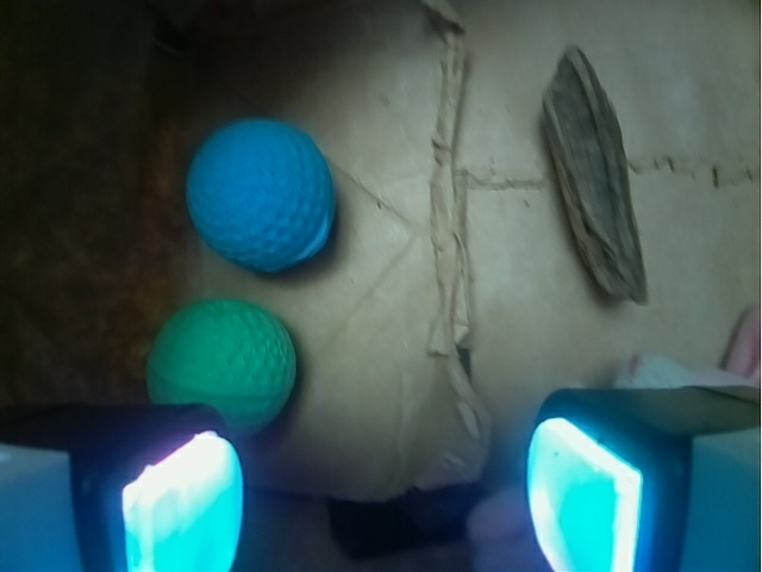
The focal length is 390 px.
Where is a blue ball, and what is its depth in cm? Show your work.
Pixel: (258, 192)
Opposite edges: (260, 119), (260, 272)
Apparent size = 272 − 119 = 153 px
Real size ≈ 4.0 cm
Depth = focal length × real size ÷ apparent size = 390 × 4.0 ÷ 153 = 10.2 cm
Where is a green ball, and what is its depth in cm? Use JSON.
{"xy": [222, 361], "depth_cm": 9.9}
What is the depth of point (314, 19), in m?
0.125
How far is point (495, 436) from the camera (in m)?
0.115
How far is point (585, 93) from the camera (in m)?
0.099
